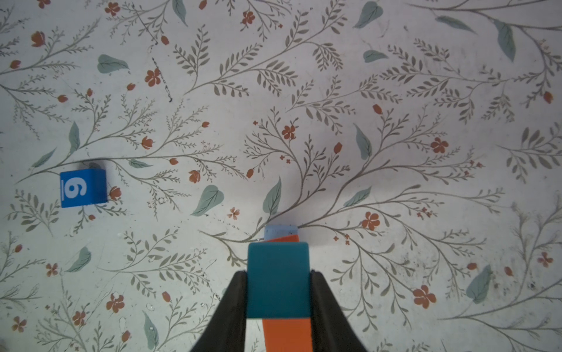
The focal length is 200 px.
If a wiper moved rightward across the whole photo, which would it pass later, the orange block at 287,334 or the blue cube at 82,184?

the orange block

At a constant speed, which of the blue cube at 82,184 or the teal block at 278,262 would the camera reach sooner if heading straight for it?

the teal block

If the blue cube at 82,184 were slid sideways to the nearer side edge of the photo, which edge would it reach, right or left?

left

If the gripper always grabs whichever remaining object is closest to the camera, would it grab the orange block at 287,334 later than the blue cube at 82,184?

no

